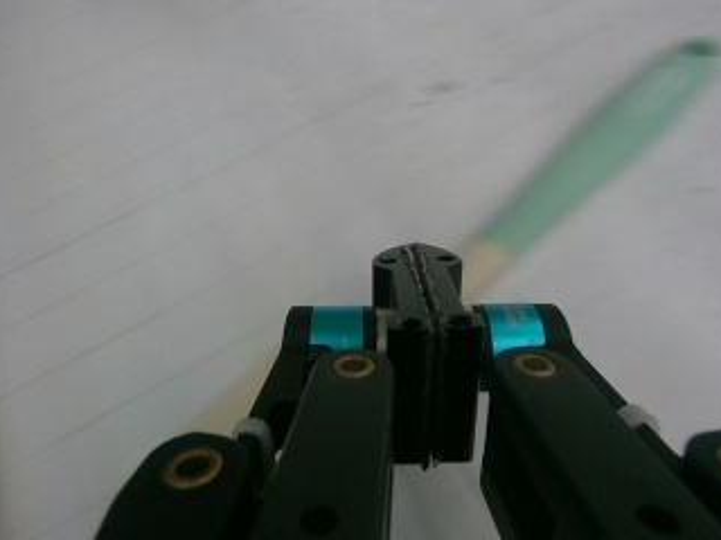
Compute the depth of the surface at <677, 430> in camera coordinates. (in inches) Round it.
Depth: 4 inches.
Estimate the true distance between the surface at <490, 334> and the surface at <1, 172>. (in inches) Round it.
Approximately 7 inches.
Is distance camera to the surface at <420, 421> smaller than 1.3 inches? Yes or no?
no
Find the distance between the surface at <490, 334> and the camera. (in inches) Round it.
The surface at <490, 334> sits about 3 inches away.
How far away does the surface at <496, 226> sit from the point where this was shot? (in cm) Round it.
Roughly 14 centimetres.
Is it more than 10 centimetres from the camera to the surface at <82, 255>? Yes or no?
yes
